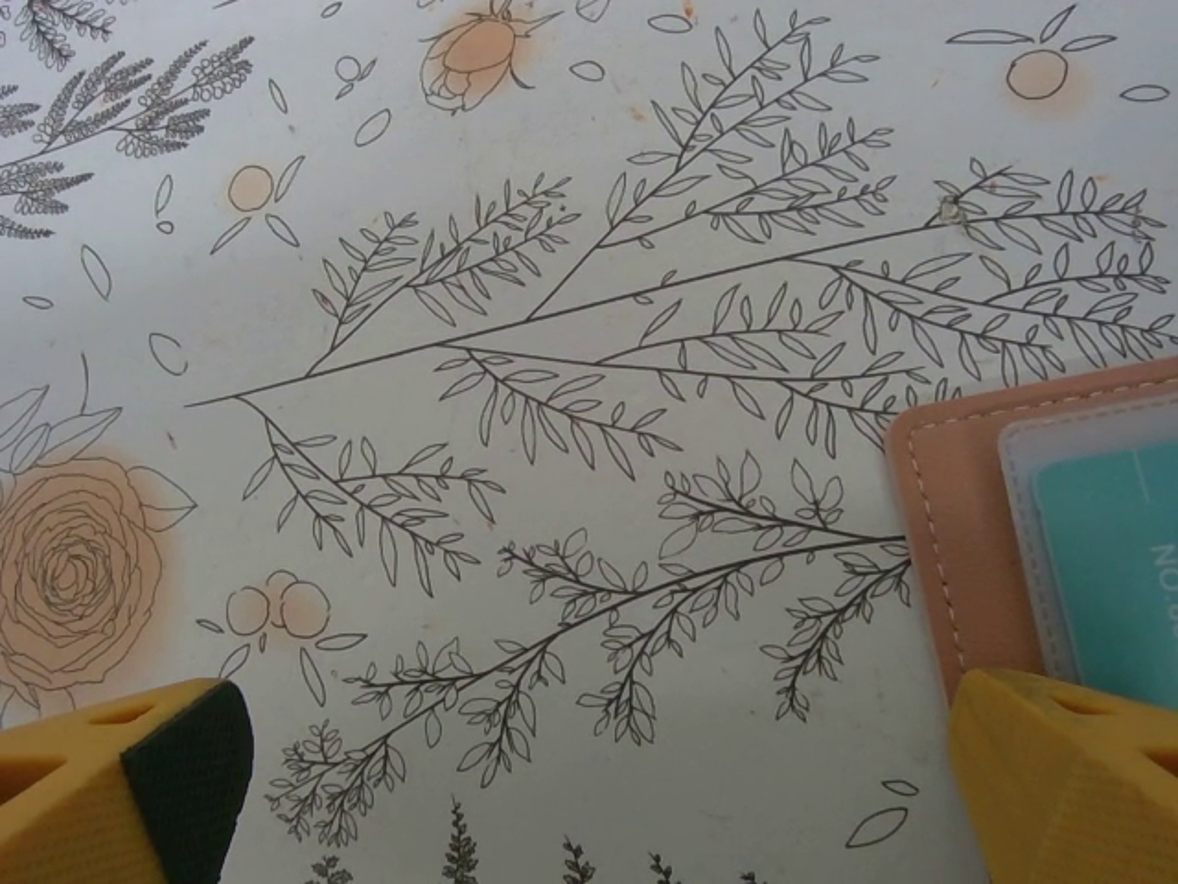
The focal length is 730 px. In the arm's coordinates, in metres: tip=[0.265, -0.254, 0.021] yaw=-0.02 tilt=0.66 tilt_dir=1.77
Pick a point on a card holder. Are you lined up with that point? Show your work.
Card holder: pixel (958, 535)
Where the gripper would land if lowered straight down: (612, 696)
Gap right in the image ≈ 0.050 m
Gap up in the image ≈ 0.022 m
Image right, in the arm's axes = (cos(yaw), sin(yaw)) = (cos(-0.02), sin(-0.02)) = (1.000, -0.020)
Image up, in the arm's axes = (-sin(yaw), cos(yaw)) = (0.020, 1.000)
Move = gap right · image right + gap up · image up = 0.050 · (1.000, -0.020) + 0.022 · (0.020, 1.000) = (0.050, 0.021) m
Goal = tip + move = (0.265, -0.254) + (0.050, 0.021) = (0.315, -0.233) m
Distance to move = √(0.050² + 0.021²) = 0.054 m
Lined up (within 0.02 m)? 0.054 ≥ 0.02, so no
